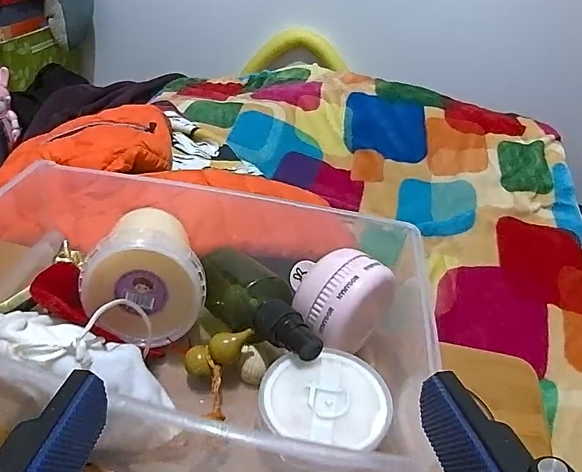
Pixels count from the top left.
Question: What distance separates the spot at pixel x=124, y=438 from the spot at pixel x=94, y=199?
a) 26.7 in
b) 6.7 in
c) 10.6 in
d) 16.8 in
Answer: b

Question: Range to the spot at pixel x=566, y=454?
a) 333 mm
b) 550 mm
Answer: a

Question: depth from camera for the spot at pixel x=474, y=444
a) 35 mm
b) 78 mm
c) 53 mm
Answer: b

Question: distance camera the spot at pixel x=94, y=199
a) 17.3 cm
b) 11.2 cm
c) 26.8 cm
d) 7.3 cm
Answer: c

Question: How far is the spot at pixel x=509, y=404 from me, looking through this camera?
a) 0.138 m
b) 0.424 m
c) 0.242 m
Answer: c

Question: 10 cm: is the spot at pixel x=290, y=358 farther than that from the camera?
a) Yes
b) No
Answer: a

